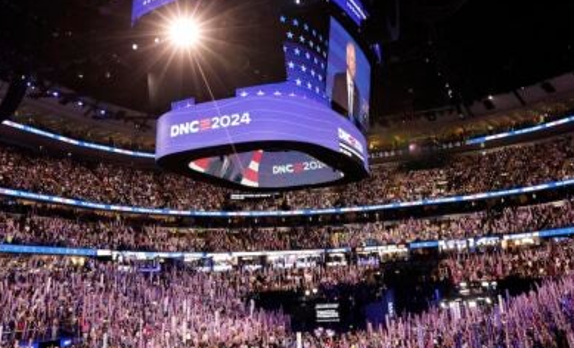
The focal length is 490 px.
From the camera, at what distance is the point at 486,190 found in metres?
36.6

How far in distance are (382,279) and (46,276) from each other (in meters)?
17.7

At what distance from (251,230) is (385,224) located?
11450 millimetres

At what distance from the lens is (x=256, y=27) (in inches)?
468

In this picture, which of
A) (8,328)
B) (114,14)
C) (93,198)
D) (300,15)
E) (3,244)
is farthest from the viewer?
(93,198)

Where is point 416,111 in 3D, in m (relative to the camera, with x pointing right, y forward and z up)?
(9.39, 36.04, 4.63)

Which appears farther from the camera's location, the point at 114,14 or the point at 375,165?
the point at 375,165

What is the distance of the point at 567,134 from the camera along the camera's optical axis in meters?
37.5

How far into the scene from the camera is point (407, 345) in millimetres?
13965

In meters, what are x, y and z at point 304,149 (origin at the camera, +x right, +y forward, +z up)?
(0.40, 11.82, 0.60)

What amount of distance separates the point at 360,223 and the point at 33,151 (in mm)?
26476

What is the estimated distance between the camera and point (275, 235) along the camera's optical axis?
41.7 m

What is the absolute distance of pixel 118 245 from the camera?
34.5 m

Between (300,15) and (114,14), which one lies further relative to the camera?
(114,14)

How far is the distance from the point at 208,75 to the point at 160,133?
1.98 m

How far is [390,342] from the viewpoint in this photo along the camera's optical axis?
14.4m

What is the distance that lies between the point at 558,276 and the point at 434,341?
35.1 feet

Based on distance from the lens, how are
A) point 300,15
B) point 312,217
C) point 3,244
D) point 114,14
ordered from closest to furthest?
point 300,15 < point 114,14 < point 3,244 < point 312,217

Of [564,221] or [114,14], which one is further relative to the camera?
[564,221]

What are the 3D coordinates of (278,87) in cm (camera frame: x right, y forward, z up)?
(-22, 1141, 203)

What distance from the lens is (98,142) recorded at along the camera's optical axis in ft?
122

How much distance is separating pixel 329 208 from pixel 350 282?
1262 cm

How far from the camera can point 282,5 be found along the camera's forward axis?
11789mm
